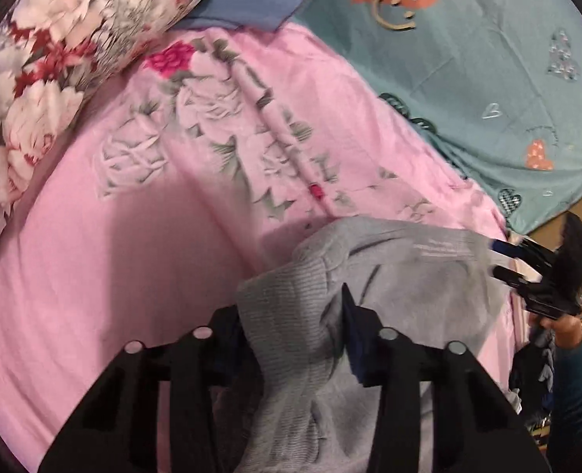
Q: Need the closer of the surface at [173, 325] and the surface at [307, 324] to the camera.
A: surface at [307, 324]
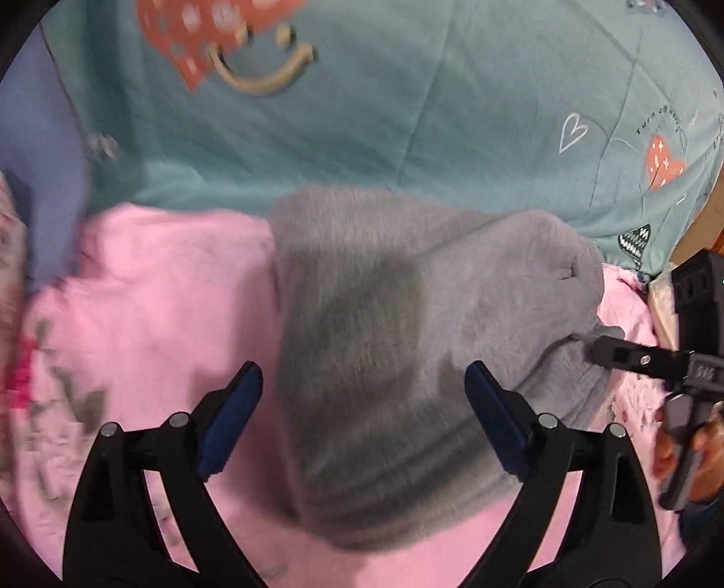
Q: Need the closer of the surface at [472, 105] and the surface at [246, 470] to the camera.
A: surface at [246, 470]
